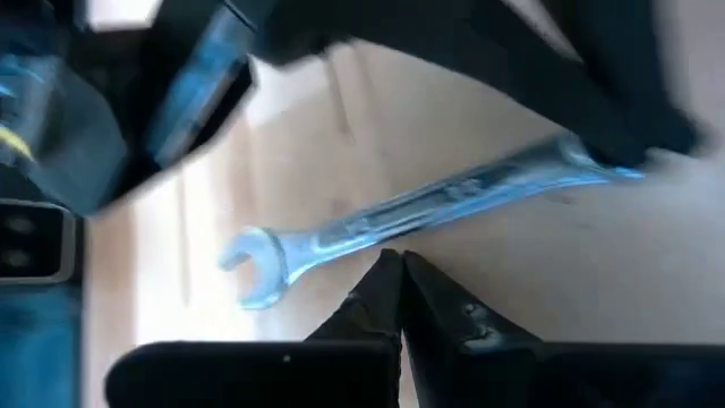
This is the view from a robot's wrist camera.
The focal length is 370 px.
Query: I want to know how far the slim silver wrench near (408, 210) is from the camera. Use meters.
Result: Approx. 0.105 meters.
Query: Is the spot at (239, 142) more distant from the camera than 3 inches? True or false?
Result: True.
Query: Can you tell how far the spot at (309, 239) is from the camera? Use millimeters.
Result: Approx. 128 millimeters.
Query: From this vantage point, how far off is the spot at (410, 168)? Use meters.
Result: Approx. 0.107 meters.
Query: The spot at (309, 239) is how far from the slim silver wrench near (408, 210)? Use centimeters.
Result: Approx. 4.1 centimeters.
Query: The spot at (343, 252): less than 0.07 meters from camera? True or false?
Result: False.
